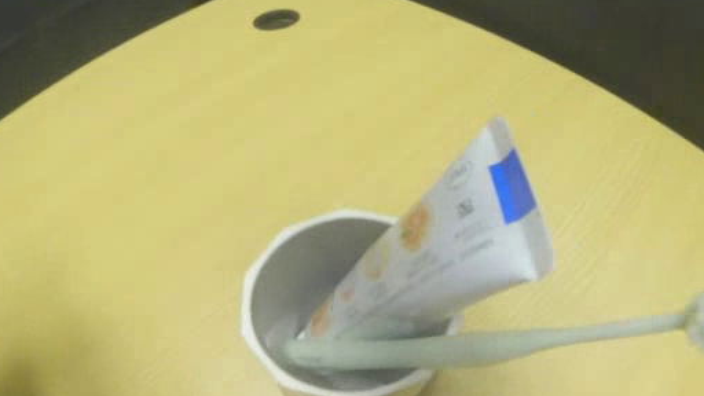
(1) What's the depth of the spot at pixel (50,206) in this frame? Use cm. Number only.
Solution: 34.5
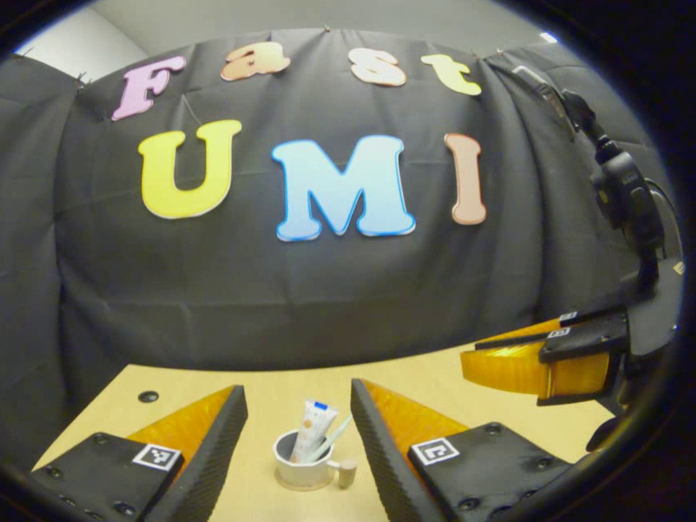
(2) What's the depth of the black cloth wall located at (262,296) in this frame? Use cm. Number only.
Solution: 68.8
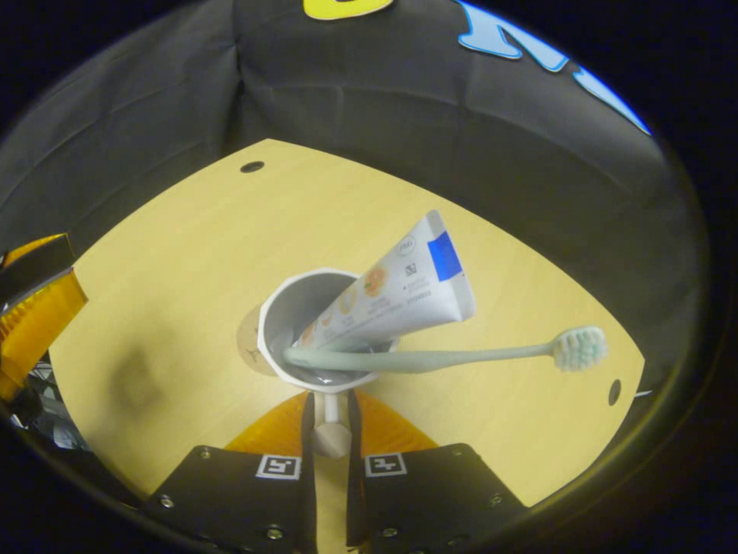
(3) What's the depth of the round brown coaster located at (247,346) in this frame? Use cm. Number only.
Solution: 23.1
